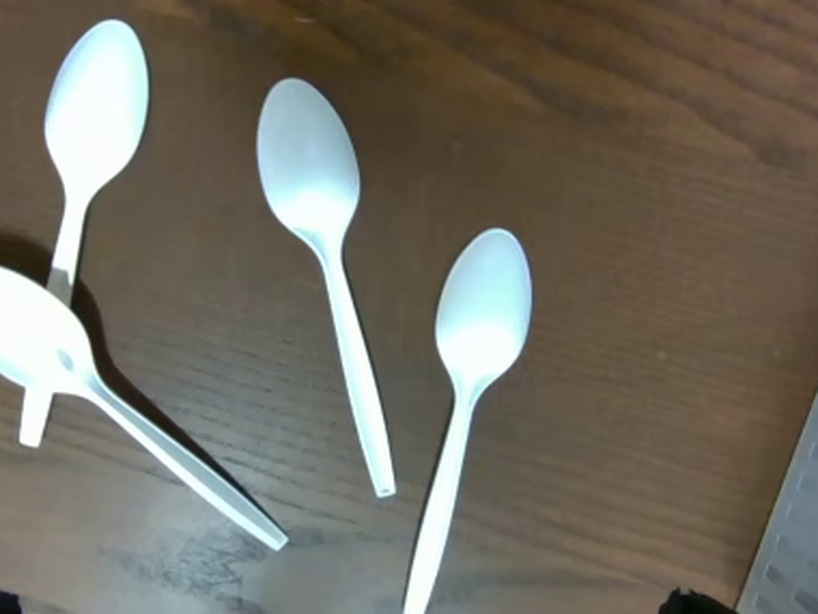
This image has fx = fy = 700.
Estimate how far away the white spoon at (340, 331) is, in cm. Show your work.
True span: about 15.8 cm
Edge pixels: (290, 78), (368, 471)
Span in pixels = sqrt((368 - 290)^2 + (471 - 78)^2) = 401 px
Depth = focal length * true span / span in pixels = 700 * 15.8 / 401 = 27.6 cm
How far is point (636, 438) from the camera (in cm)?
29.1
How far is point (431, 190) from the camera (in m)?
0.27
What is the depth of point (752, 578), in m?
0.30
